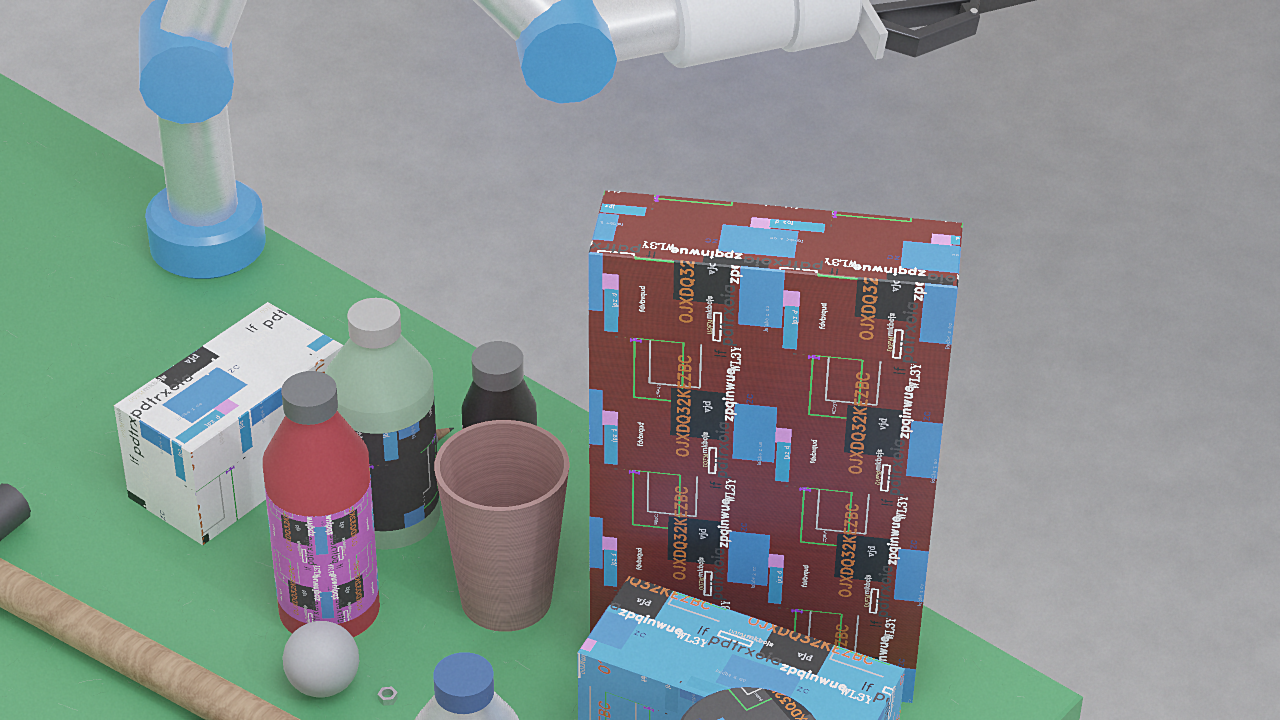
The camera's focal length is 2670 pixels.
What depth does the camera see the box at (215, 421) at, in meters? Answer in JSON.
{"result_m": 1.57}
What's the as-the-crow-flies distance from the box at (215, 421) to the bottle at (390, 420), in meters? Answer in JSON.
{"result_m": 0.11}
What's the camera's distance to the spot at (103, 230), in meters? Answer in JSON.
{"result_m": 1.84}
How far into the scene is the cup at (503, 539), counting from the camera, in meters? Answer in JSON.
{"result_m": 1.49}
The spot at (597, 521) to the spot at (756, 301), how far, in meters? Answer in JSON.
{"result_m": 0.18}
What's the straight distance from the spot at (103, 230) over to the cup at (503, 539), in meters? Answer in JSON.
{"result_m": 0.49}
